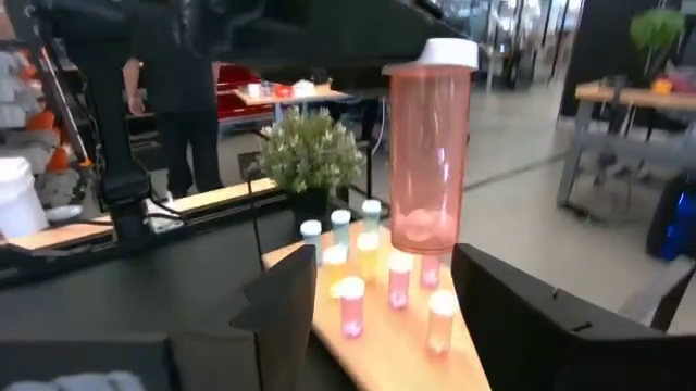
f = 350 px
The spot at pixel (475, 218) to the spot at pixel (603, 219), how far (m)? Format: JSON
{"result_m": 0.797}

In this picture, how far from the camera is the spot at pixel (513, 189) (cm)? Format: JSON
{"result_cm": 278.4}

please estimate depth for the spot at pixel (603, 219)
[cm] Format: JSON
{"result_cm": 226.1}

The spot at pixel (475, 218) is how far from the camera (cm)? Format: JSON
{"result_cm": 239.3}

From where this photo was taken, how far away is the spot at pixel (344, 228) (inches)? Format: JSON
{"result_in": 19.3}

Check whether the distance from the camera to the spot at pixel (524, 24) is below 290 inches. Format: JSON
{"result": true}

